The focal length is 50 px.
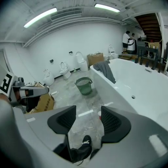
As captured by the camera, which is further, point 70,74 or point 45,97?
point 70,74

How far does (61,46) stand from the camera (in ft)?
6.734

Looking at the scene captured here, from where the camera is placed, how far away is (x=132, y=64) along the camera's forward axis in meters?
0.561

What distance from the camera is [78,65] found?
270.1 cm

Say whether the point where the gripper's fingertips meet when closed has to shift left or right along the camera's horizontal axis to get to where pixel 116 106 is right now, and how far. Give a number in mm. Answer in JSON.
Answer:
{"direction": "right", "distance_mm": 279}

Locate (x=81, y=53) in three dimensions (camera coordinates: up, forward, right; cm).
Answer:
(150.8, 227.6, -16.5)

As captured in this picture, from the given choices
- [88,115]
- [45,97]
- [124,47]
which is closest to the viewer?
[88,115]

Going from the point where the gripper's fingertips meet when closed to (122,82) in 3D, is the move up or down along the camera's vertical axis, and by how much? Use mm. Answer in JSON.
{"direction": "up", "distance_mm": 82}

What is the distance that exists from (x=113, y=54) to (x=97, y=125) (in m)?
3.289

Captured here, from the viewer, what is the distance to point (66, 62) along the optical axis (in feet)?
8.186

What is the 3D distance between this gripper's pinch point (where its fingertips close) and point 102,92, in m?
0.631

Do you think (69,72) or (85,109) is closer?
(85,109)

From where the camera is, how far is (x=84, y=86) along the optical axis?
3.151ft

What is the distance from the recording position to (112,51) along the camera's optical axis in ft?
7.909

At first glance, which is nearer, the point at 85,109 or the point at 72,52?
the point at 85,109

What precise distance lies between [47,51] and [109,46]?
352.5cm

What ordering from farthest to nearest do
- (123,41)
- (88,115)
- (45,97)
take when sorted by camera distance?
(123,41), (45,97), (88,115)

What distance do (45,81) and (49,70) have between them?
0.695 metres

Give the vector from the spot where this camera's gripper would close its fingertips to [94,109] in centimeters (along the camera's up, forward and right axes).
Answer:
(-39.3, 67.5, 16.4)

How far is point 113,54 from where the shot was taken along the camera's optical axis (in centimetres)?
231.0

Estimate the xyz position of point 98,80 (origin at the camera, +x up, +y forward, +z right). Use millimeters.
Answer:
(41, 640, 198)

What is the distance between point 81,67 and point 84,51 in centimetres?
98.5

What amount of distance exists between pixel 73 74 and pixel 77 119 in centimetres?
208.1

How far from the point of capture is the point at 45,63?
7.445ft

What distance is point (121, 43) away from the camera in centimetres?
233.3

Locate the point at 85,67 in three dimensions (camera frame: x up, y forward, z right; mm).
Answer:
(784, 2230, 76)

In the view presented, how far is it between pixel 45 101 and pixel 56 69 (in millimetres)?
2165
